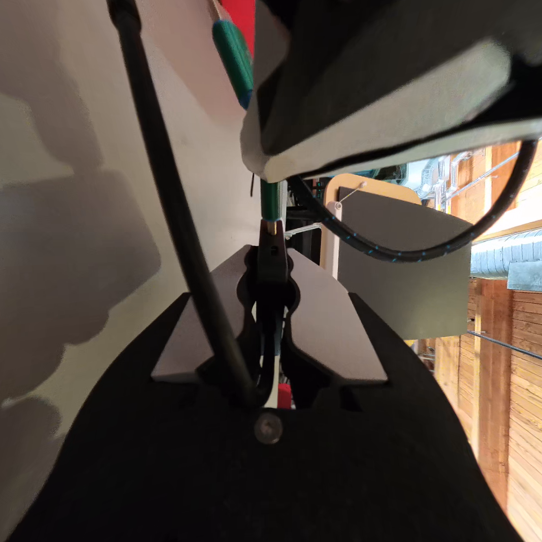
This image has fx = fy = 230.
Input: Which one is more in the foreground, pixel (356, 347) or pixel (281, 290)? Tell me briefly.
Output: Pixel (356, 347).
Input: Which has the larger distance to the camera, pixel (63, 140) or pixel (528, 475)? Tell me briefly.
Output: I think pixel (528, 475).
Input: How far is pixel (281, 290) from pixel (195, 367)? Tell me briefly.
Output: They're about 0.047 meters apart.
